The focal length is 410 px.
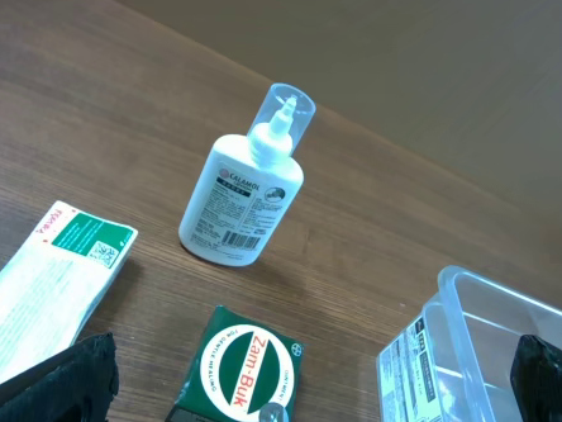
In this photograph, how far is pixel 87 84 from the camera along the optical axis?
405 millimetres

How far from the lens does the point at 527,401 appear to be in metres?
0.084

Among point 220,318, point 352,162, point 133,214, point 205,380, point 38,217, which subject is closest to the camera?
point 205,380

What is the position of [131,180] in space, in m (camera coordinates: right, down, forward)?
(-0.119, -0.024, 0.340)

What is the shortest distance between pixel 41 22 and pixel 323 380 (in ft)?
1.467

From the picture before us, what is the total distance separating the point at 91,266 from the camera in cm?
23.5

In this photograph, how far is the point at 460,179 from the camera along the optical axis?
0.653 m

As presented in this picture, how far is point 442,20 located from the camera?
524mm

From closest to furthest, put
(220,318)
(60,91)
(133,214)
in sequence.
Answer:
(220,318) → (133,214) → (60,91)

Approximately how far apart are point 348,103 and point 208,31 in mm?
220

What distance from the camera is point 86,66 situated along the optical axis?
42.4 cm

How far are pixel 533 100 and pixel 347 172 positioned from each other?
0.319 m

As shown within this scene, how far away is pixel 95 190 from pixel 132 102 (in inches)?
5.30

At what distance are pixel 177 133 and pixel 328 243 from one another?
0.595 ft

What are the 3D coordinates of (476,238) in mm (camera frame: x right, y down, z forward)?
(263, 37, 529)

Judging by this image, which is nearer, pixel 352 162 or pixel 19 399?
pixel 19 399

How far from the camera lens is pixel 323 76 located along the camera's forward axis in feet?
1.927

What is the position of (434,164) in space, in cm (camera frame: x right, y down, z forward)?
(25.0, -7.6, 64.6)

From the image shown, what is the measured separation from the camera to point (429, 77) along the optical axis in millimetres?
570

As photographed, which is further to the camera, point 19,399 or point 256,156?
point 256,156

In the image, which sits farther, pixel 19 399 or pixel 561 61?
pixel 561 61

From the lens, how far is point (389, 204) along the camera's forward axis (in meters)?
0.493
